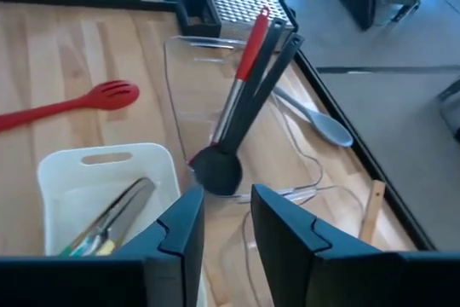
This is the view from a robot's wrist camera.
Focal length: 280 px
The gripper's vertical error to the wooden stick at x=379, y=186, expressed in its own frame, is 11 centimeters down.
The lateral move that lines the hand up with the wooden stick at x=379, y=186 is 20 centimeters right.
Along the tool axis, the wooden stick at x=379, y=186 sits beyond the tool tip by 21 centimeters.
